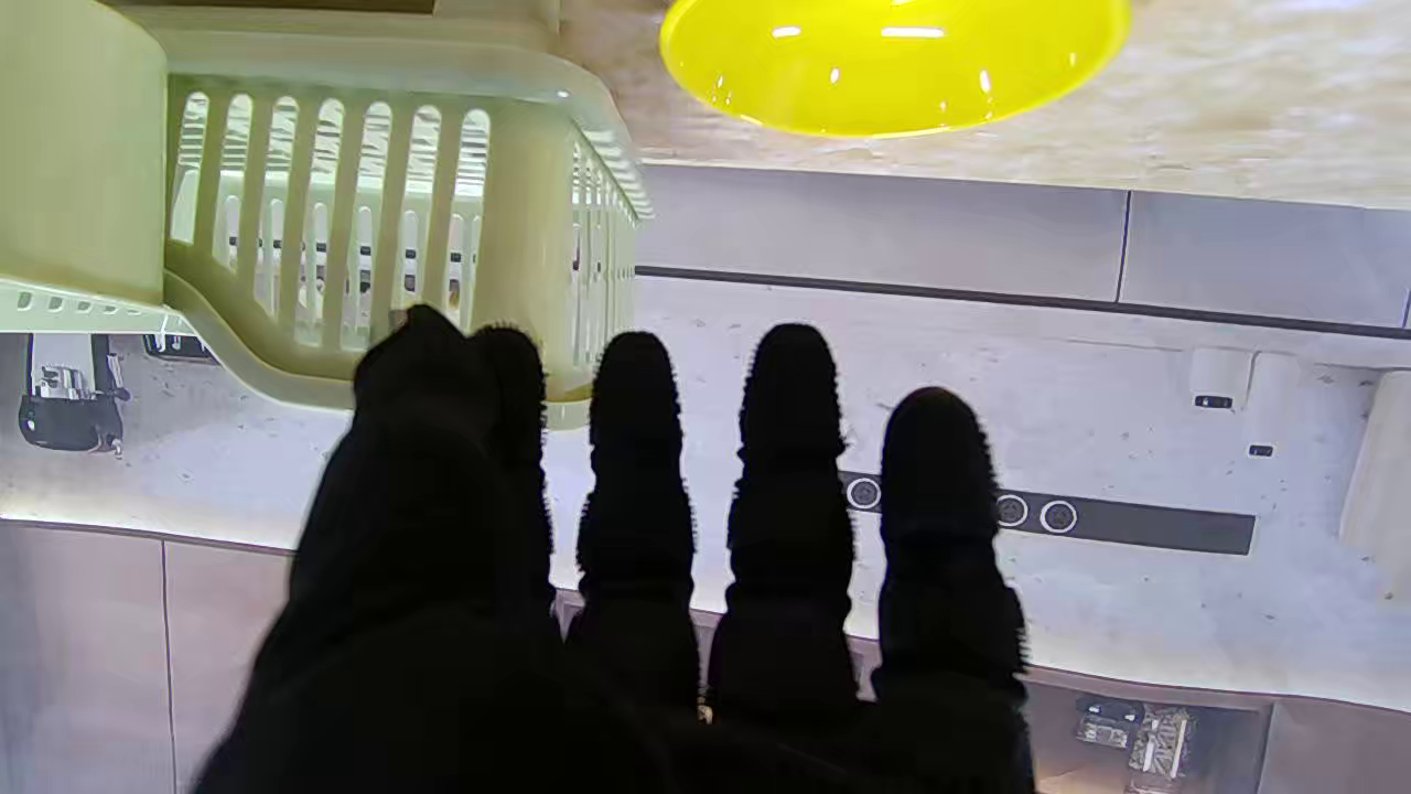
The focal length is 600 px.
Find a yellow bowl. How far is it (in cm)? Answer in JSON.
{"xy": [893, 60], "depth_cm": 23.4}
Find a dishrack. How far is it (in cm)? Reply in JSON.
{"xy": [333, 222], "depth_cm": 24.2}
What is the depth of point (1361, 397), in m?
0.481
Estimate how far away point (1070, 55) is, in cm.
18.8
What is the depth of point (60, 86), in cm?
19.3
